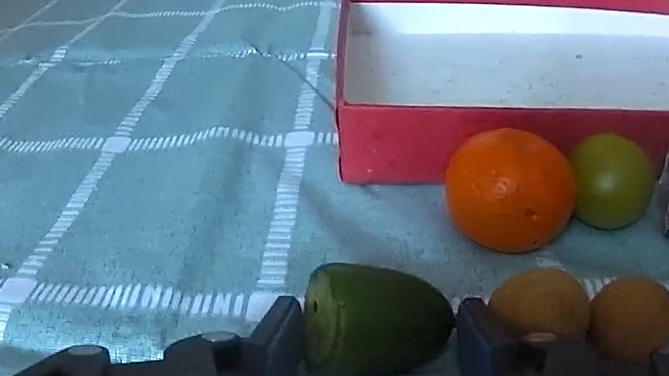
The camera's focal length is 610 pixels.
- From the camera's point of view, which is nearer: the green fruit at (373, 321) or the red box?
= green fruit
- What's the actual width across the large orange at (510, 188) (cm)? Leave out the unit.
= 4.3
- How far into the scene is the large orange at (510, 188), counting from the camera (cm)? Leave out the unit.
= 18.5
